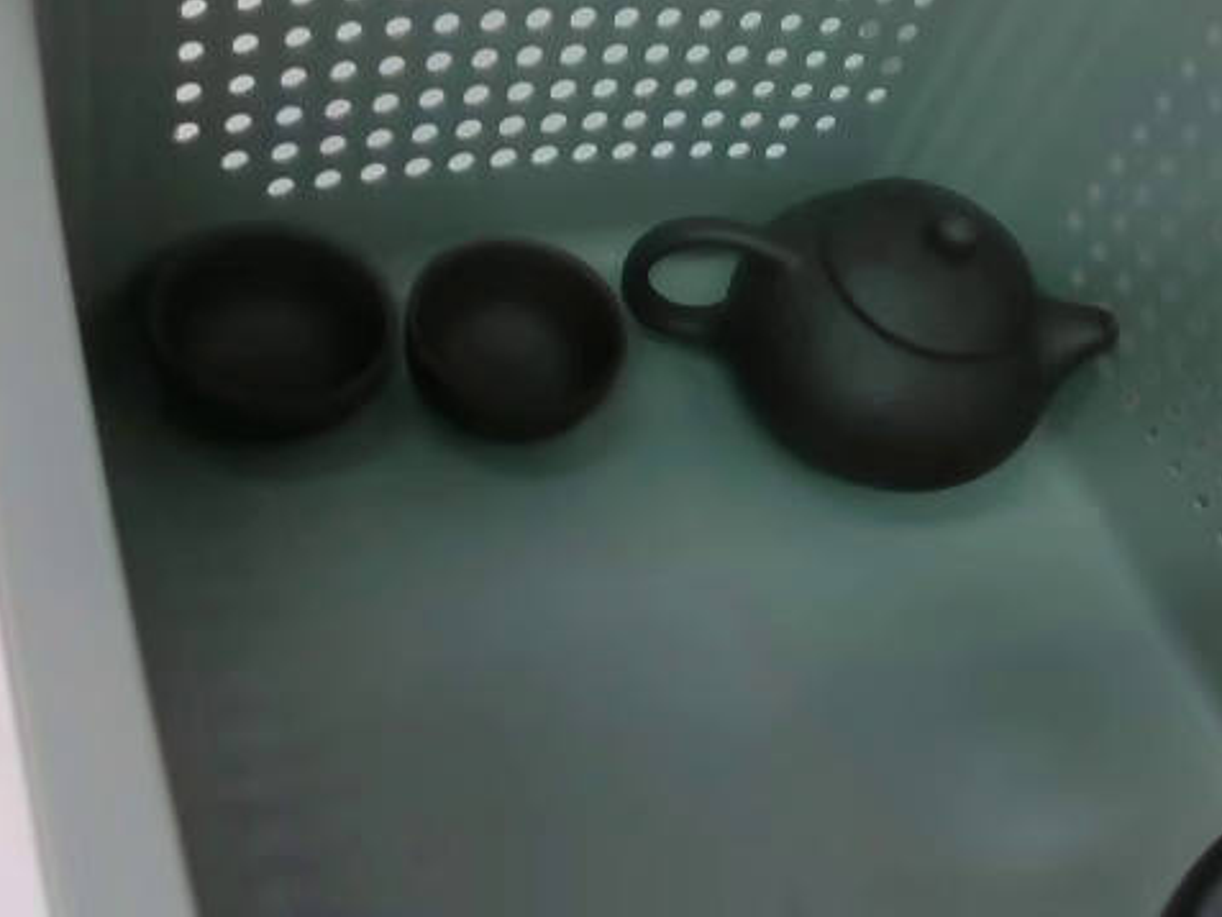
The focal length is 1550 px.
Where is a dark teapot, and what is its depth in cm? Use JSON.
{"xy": [887, 334], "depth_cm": 35.5}
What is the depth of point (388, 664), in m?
0.313
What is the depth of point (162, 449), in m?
0.325
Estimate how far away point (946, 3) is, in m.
0.382
